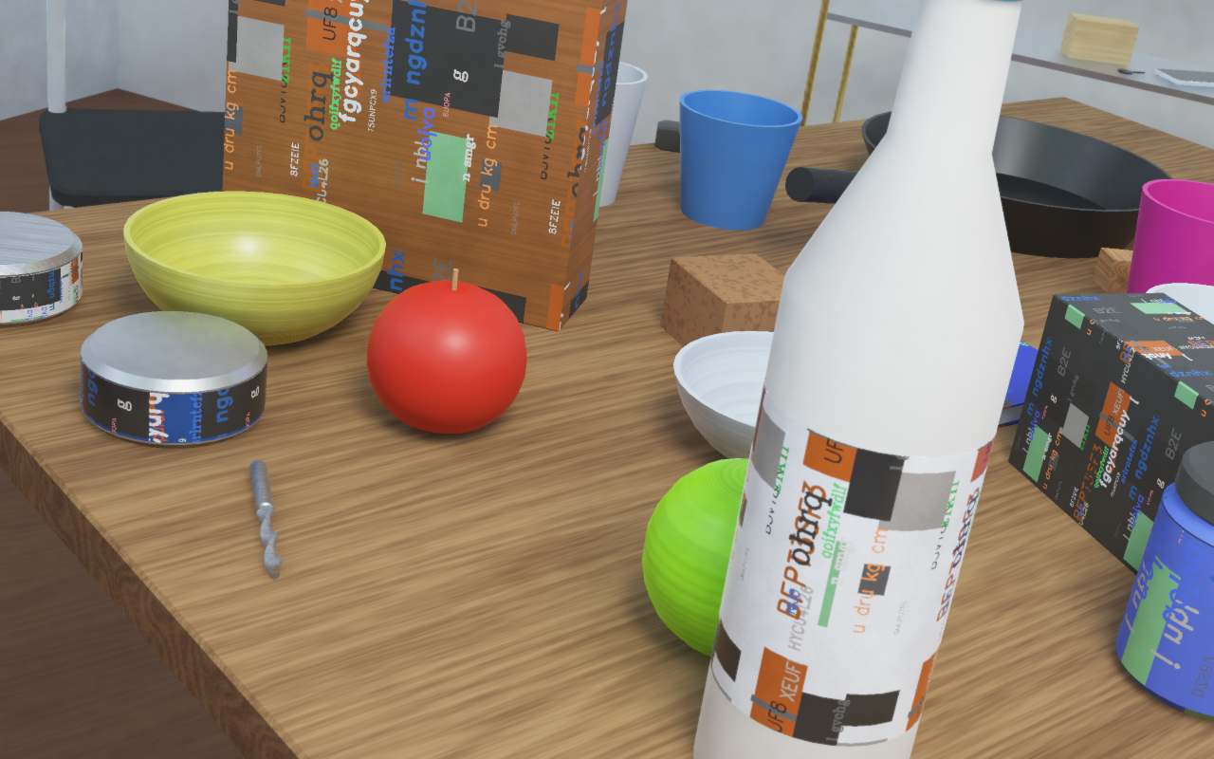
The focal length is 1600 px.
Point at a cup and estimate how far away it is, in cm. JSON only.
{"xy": [732, 156], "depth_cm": 108.1}
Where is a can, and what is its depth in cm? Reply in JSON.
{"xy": [173, 379], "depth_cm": 72.0}
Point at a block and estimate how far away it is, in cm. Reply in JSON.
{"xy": [1112, 269], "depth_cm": 109.3}
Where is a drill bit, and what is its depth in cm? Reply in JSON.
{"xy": [266, 516], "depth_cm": 67.7}
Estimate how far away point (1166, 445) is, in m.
0.723
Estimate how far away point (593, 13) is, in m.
0.836
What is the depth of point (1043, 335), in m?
0.805
